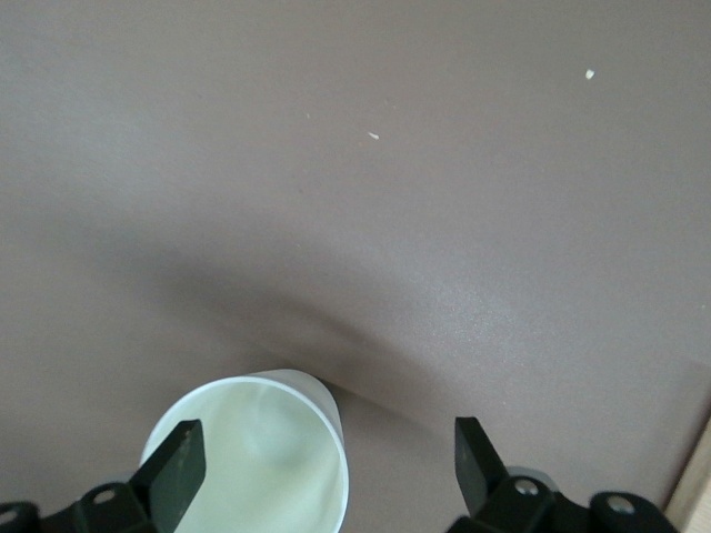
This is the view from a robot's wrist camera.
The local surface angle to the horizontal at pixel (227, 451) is 70 deg.
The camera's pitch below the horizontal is 85 deg.
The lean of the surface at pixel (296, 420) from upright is 90 deg.
